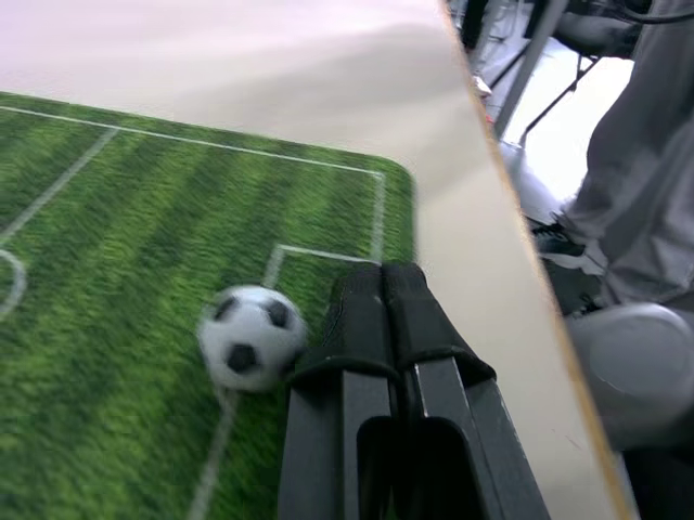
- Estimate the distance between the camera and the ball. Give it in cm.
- 9 cm
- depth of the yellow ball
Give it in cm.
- I can't answer that: there isn't a yellow ball in the photo.
